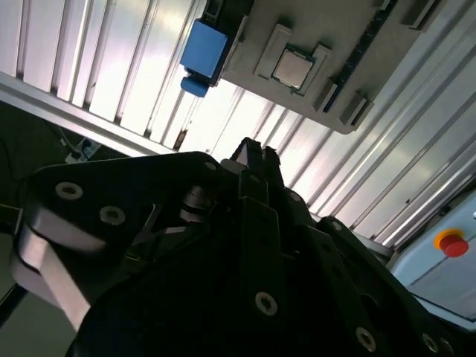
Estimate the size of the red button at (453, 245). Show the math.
Physical size: about 2.8 cm
Endpoints: (445, 254), (461, 238)
Apparent size = sqrt((461 - 445)^2 + (254 - 238)^2) = 23 px
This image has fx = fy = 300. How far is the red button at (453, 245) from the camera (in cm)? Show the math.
Depth = focal length * physical size / apparent size = 300 * 2.8 / 23 = 36.5 cm
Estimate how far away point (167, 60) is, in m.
0.330
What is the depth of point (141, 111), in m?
0.362
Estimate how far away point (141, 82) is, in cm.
34.4
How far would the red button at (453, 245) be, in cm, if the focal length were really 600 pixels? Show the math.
Depth = focal length * physical size / apparent size = 600 * 2.8 / 23 = 73.0 cm
